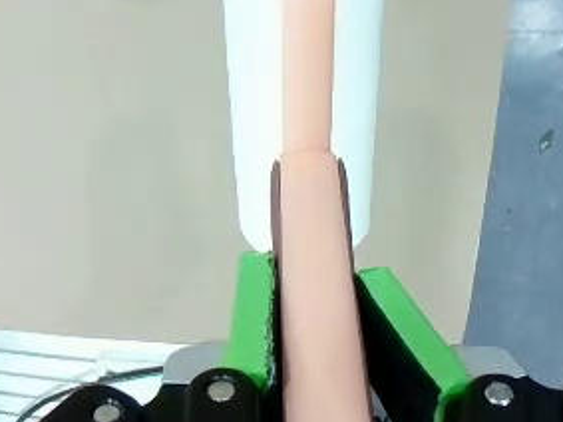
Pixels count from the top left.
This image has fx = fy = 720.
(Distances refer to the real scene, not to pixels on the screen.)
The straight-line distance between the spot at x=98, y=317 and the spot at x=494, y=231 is 110.3 cm.
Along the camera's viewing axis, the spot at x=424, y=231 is 42.3 cm out.
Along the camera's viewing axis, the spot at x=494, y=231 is 142.2 cm out.
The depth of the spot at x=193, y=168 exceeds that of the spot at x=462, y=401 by 30.6 cm.
